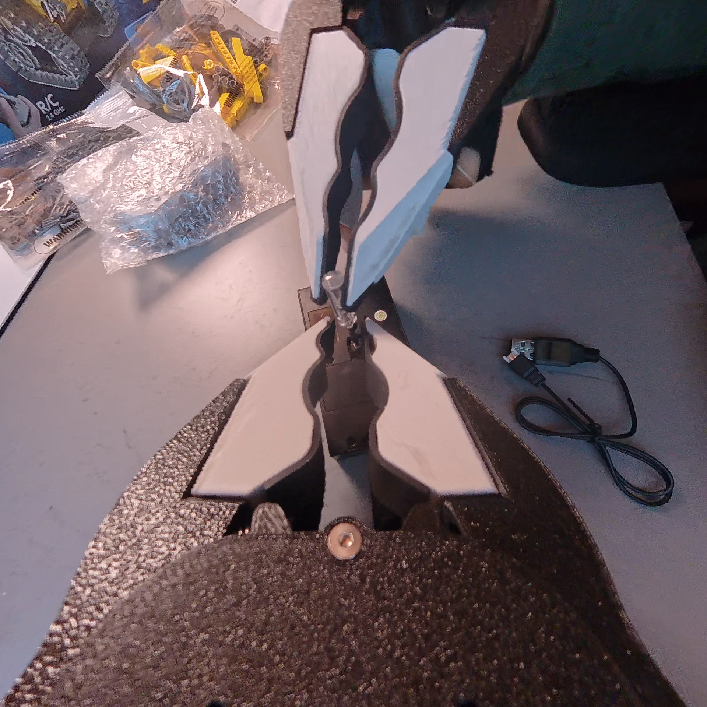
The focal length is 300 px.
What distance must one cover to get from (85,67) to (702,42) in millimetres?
567

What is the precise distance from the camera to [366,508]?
0.510 feet

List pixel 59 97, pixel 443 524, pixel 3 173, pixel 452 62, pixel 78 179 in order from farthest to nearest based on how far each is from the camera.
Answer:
pixel 59 97 → pixel 3 173 → pixel 78 179 → pixel 452 62 → pixel 443 524

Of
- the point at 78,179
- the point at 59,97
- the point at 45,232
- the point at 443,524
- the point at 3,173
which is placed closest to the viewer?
the point at 443,524

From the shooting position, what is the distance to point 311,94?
115 mm

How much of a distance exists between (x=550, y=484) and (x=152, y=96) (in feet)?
1.50

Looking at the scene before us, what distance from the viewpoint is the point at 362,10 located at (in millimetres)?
110

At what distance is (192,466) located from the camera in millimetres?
69

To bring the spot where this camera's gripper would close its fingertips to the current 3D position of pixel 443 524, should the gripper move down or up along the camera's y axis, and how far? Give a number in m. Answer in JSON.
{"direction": "down", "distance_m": 0.050}

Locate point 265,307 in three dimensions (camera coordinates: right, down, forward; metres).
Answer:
(-0.063, -0.033, 0.214)

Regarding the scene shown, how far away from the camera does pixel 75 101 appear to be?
348 mm

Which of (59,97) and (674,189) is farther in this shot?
(59,97)

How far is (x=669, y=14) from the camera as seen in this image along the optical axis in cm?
16.9

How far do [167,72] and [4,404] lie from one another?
334mm

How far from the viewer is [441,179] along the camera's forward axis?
4.26 inches

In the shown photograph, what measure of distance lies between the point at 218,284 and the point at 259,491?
0.20 m

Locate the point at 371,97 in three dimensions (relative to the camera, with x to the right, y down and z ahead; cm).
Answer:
(0.7, -10.3, 11.9)

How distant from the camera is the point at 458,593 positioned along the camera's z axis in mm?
46

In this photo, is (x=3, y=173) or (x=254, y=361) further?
(x=3, y=173)

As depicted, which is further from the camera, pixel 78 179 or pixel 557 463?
pixel 78 179

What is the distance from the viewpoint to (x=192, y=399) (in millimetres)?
188

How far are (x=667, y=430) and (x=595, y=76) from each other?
22.4 centimetres

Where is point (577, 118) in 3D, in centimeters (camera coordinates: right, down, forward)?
(18.6, -19.4, 24.5)

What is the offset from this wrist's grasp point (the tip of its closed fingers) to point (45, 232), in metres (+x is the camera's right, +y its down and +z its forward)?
(-0.260, -0.087, 0.098)

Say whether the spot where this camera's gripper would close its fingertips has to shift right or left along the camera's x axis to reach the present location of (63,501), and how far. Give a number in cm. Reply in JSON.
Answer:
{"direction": "left", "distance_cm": 16.4}

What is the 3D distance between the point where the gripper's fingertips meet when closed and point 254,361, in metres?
0.08

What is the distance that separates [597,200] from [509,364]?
0.558 ft
